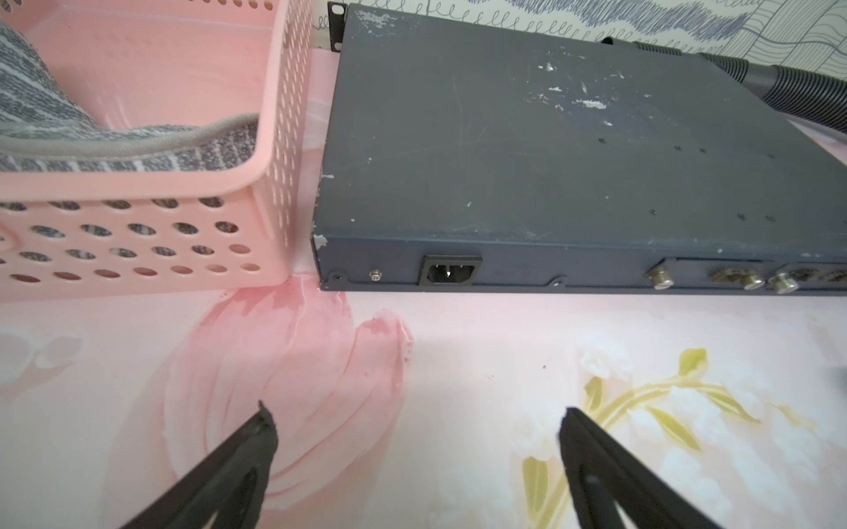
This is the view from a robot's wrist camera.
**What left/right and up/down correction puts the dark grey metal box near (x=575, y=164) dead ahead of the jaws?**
10.6 centimeters right, then 5.1 centimeters up.

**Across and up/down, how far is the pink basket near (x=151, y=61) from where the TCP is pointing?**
23.8 centimeters left, then 11.6 centimeters up.

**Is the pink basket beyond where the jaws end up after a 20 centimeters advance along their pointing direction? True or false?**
True.

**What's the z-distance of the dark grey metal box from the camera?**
About 20.1 centimeters.

